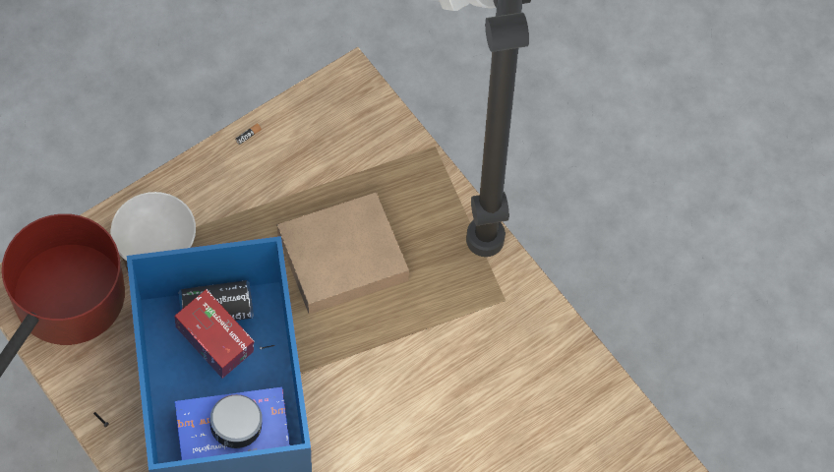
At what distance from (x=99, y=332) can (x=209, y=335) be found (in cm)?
25.0

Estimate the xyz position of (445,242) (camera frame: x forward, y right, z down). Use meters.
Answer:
(3.499, 0.050, 0.011)

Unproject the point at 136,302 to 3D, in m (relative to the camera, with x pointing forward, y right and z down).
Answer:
(3.242, -0.464, 0.110)

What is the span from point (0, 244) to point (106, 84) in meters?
0.44

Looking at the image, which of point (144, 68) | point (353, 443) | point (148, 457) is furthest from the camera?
point (144, 68)

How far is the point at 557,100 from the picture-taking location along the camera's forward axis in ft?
14.30

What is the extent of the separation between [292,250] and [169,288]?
0.733 feet

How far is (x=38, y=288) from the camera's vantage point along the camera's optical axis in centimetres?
342.9

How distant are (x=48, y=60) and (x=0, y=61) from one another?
10.6cm

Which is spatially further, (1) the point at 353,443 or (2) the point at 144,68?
(2) the point at 144,68

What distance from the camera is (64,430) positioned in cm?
398.2

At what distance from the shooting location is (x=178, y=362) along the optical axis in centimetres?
337.8

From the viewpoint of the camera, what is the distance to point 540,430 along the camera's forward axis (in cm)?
335.2

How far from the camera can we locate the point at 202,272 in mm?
3366

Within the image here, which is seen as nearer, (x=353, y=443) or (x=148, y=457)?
(x=148, y=457)

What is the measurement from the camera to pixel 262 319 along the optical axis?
3.42 metres

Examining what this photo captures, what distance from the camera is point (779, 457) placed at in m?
4.01

